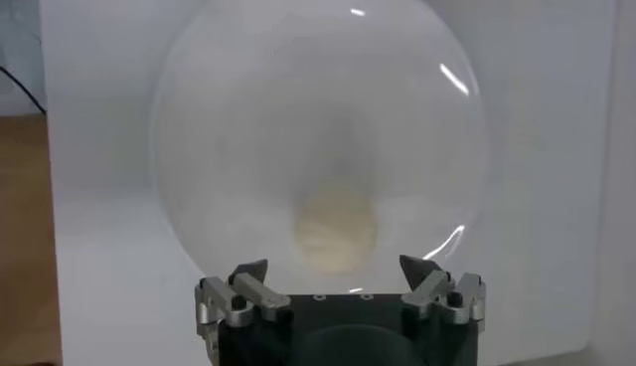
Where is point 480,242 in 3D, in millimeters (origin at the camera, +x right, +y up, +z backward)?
(178, -59, -363)

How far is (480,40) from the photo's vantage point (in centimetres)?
34.1

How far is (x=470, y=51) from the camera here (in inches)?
13.37

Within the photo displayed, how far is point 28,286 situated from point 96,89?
3.256ft

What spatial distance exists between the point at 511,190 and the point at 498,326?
16.2cm

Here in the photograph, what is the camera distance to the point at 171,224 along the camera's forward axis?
0.937 feet

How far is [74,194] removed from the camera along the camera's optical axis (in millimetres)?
269

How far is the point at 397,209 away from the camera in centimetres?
33.2

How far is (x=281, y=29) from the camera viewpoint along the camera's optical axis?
0.916ft

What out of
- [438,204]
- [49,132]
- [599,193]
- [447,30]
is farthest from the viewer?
[599,193]

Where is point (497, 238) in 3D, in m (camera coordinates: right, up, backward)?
(0.201, -0.056, -0.369)

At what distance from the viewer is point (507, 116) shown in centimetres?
35.7

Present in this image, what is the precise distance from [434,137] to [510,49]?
0.443ft

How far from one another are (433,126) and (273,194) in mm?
172

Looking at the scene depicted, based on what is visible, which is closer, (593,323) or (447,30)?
(447,30)

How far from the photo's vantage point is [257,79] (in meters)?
0.285

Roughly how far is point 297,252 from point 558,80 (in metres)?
0.350

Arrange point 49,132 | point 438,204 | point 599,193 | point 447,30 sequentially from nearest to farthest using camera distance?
point 49,132 < point 447,30 < point 438,204 < point 599,193

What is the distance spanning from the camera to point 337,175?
0.315m

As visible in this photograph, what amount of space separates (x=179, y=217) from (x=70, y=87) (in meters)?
0.135

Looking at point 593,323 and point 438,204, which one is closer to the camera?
point 438,204

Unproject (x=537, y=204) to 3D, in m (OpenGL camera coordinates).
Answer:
(0.253, -0.018, -0.378)
